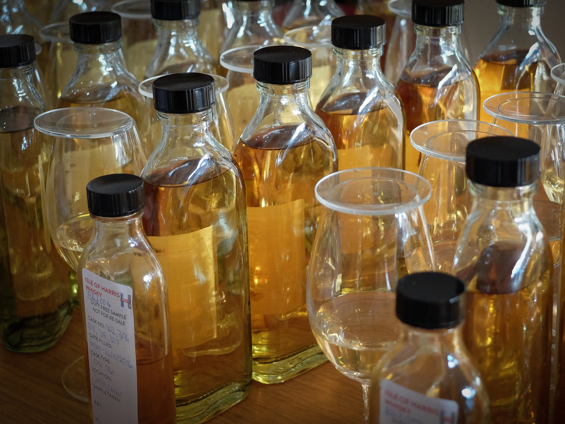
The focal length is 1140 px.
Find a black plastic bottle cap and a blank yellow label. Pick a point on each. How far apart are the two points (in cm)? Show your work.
Black plastic bottle cap: at (502, 162), depth ≈ 44.0 cm
Blank yellow label: at (190, 285), depth ≈ 53.3 cm
Gap in the image plane ≈ 13.9 cm
Depth gap = 53.3 − 44.0 = 9.3 cm
Straight-line distance = √(gap in the image plane² + depth gap²) = √(13.9² + 9.3²) = 16.7 cm
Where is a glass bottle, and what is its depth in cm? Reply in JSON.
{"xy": [283, 210], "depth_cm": 55.7}
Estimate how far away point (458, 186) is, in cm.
53.9
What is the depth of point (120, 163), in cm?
56.4
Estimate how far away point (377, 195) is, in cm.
50.1
